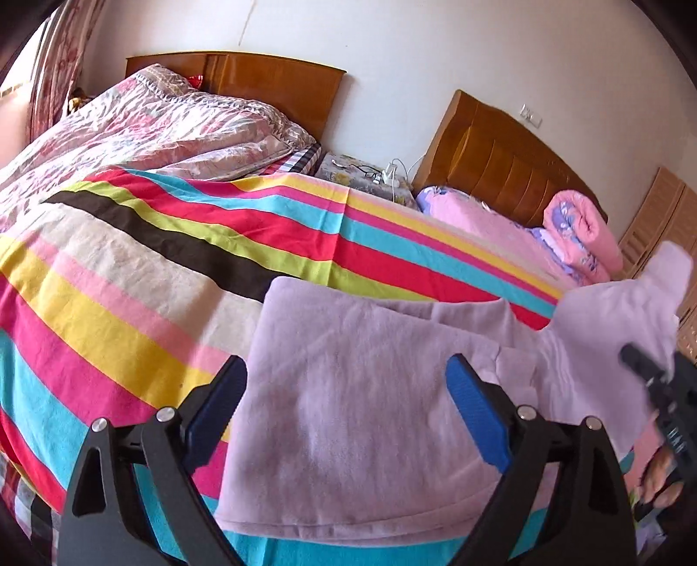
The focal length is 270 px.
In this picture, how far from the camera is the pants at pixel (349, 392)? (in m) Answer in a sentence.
The range from the camera to the pants at pixel (349, 392) is 0.176 m.
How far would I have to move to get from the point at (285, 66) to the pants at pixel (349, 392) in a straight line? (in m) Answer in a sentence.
In the real scene, the point at (285, 66) and the pants at pixel (349, 392) are separated by 1.563 m, point to point.
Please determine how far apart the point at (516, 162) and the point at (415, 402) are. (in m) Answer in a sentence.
The distance separating the point at (516, 162) and the point at (415, 402) is roughly 1.690 m.
